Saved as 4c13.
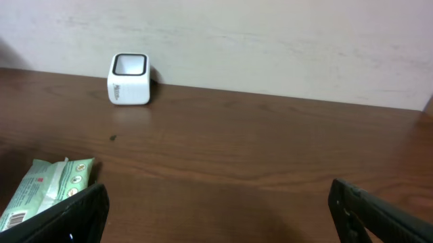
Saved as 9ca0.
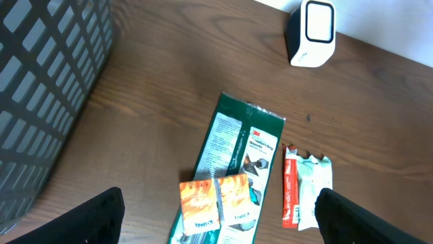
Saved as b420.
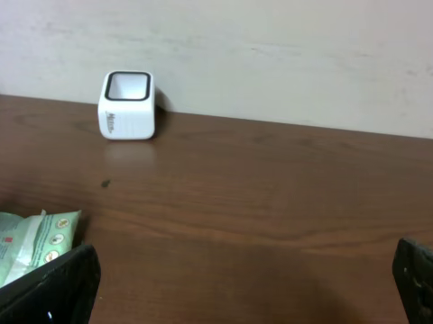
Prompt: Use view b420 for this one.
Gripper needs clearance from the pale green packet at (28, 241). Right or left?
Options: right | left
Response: right

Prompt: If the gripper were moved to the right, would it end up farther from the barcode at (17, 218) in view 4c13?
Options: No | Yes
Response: Yes

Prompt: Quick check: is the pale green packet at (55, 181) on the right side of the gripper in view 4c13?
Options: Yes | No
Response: No

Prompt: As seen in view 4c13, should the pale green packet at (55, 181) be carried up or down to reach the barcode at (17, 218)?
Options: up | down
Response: down

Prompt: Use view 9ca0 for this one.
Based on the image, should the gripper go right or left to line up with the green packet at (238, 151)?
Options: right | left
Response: right

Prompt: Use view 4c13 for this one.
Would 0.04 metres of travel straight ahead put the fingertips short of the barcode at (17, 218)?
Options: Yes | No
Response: Yes

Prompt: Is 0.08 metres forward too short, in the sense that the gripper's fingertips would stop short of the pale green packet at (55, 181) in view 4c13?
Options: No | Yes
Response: Yes

